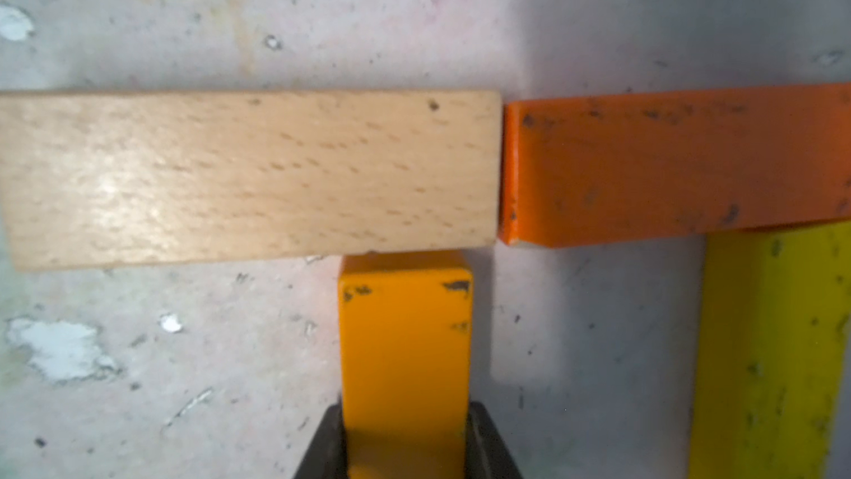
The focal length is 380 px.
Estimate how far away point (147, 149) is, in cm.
6.8
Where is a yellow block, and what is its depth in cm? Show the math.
Location: (404, 294)
Opposite edges: (343, 390), (468, 390)
Size in pixels = 468 - 343 = 125 px
Physical size ≈ 2.7 cm
Distance from the camera = focal length · physical size / size in pixels = 380 · 2.7 / 125 = 8.2 cm
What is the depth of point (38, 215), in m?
0.068
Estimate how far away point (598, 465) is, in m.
0.113
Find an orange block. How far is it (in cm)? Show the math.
Location: (621, 167)
Opposite edges: (695, 90), (704, 232)
Size in pixels = √((704 - 695)² + (232 - 90)²) = 142 px
Physical size ≈ 2.9 cm
Distance from the camera = focal length · physical size / size in pixels = 380 · 2.9 / 142 = 7.8 cm
